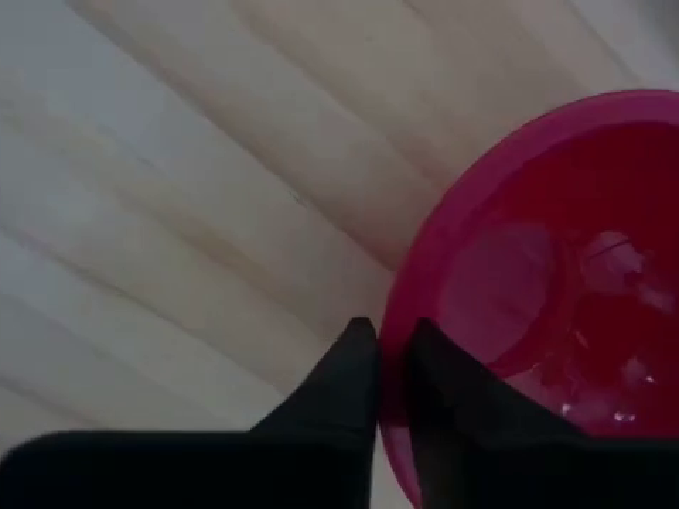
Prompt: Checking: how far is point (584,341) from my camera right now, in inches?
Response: about 5.3 in

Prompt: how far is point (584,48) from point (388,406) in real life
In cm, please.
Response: about 12.5 cm

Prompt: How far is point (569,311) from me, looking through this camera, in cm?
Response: about 13.6 cm

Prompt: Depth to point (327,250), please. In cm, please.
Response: about 13.6 cm

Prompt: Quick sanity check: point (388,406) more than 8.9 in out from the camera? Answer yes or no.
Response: no

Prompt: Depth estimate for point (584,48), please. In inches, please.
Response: about 5.6 in

